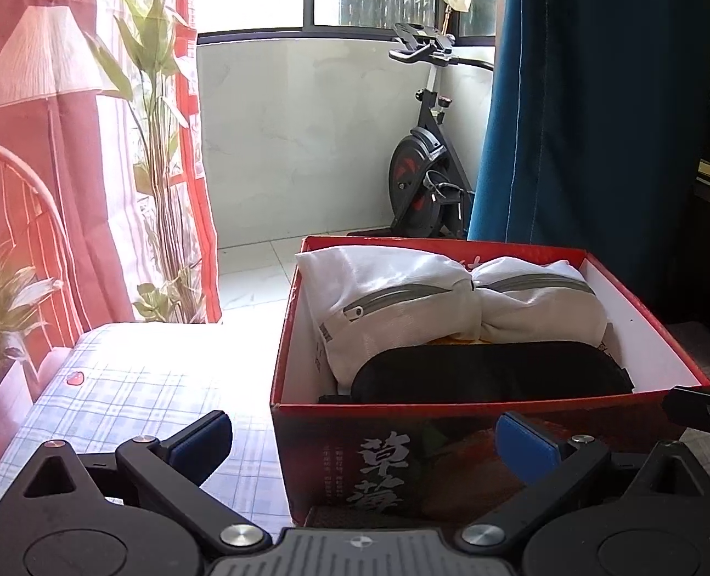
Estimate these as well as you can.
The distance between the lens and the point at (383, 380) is 27.7 cm.
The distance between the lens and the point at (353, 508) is 24.1 cm.
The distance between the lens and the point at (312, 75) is 173.7 cm.
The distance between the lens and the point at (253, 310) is 147.2 cm.
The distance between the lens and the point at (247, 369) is 42.1 cm.
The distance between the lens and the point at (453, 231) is 157.8 cm.
